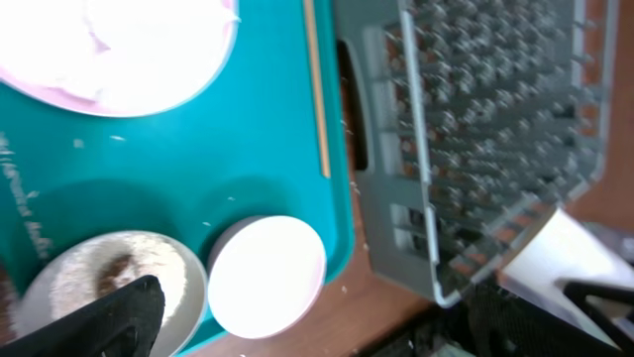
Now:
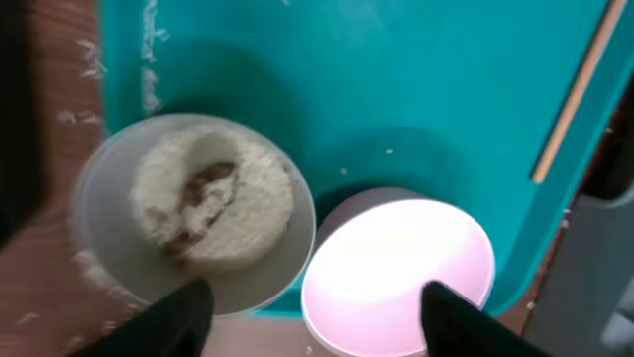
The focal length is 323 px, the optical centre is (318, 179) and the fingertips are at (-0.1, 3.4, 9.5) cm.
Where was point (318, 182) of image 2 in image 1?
[193, 238]
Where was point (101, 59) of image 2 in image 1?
out of view
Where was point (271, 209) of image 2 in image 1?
[169, 272]
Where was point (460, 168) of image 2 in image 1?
[279, 188]
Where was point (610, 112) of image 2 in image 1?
[338, 107]
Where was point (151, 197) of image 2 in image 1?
[73, 307]
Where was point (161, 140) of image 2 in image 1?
[64, 266]
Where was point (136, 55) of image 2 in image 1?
[17, 217]
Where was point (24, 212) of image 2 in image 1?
out of view
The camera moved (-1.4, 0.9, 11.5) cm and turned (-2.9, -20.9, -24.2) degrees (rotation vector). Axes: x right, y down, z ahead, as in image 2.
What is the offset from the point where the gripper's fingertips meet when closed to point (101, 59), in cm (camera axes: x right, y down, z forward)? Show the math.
In image 1: out of view, so can't triangulate
Depth ≈ 16.4 cm
Right of the camera ≈ -11.2 cm
Down from the camera ≈ -6.2 cm
Offset = (right, down, depth) − fingertips = (-11.2, -6.2, 16.4) − (-0.1, 3.4, 9.5) = (-11.1, -9.6, 6.9) cm
Between the fingers? no
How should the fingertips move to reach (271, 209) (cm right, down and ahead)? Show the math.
In image 1: (169, 272)
Lens distortion: small
With the camera's turn undone = (169, 272) rotated by (2.9, 20.9, 24.2) degrees = (276, 208)
Disparity in x = 276 − 271 = 5 px, too small to triangulate
Depth ≈ 20.8 cm
Right of the camera = (x − centre x) × depth ÷ focal length = (271 − 318) × 20.8 ÷ 323 = -3.0 cm
Down from the camera = (y − centre y) × depth ÷ focal length = (209 − 179) × 20.8 ÷ 323 = 1.9 cm
Offset = (right, down, depth) − fingertips = (-3.0, 1.9, 20.8) − (-0.1, 3.4, 9.5) = (-2.9, -1.5, 11.3) cm
Between the fingers? no
